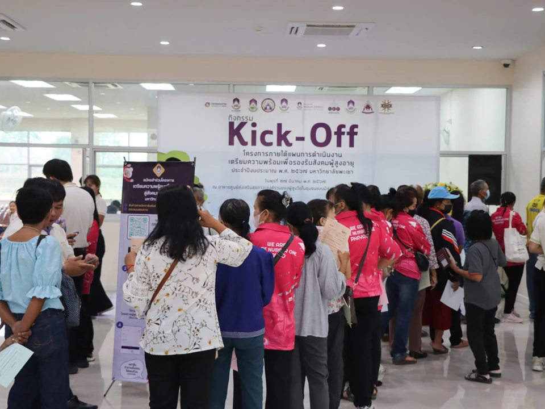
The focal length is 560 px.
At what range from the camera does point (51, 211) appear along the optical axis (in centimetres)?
282

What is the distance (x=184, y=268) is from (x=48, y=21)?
5.13 m

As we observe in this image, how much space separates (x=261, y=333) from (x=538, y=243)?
3.14 meters

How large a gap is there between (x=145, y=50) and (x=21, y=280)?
19.0 ft

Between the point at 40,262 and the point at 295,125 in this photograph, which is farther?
the point at 295,125

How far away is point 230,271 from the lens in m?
2.62

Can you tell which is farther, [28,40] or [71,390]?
[28,40]

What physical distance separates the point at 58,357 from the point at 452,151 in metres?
7.03

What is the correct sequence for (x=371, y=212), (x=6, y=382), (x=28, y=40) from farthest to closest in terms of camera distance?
(x=28, y=40) → (x=371, y=212) → (x=6, y=382)

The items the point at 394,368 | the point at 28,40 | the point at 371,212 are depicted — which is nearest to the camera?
the point at 371,212

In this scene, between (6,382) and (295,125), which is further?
(295,125)

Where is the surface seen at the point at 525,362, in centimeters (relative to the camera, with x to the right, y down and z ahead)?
(225, 141, 500)

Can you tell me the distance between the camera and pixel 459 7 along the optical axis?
5.62 meters

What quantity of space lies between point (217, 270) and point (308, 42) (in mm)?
5038

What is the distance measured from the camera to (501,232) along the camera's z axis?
20.8 feet

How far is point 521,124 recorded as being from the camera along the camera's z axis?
7.95 m

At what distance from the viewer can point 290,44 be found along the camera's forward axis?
7206 mm

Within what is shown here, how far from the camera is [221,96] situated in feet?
23.7

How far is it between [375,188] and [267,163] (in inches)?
122

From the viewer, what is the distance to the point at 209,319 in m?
2.35

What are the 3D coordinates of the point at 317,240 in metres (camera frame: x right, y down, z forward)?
(0.24, 0.19, 3.03)

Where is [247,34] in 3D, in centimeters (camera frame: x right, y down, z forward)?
(-30, -204, 679)

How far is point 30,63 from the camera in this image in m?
8.06
